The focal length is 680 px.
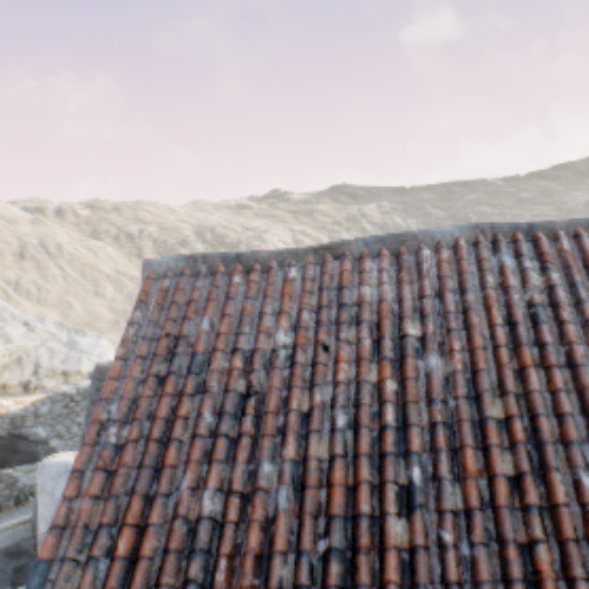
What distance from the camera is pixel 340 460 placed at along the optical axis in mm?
5226

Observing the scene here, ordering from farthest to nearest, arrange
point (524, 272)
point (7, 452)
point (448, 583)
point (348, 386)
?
point (7, 452) > point (524, 272) > point (348, 386) > point (448, 583)

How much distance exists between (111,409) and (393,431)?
2.42 m

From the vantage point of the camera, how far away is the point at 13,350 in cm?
3134

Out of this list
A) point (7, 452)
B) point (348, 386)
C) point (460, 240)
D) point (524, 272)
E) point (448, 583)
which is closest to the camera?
point (448, 583)

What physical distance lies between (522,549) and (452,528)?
44cm

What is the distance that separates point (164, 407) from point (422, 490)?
87.5 inches

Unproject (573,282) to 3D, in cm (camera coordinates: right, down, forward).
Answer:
(245, -13, 588)

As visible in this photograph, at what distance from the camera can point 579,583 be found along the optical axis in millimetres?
4301

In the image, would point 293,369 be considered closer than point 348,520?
No

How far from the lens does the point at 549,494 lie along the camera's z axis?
472 centimetres

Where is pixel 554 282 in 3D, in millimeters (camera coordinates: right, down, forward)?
(2288, -127, 5910)

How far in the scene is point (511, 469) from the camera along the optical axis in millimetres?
4918

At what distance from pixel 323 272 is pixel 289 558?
2648 millimetres

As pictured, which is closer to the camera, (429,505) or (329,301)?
(429,505)

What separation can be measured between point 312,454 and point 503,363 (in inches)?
64.5

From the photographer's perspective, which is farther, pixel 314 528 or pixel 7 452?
pixel 7 452

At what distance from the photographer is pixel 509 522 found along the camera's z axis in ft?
15.2

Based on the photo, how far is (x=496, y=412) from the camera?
5238 millimetres

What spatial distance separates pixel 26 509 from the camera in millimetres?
22039

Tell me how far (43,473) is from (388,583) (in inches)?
347

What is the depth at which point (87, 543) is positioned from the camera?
5298 millimetres

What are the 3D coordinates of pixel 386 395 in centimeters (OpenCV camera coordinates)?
(74, 74, 551)
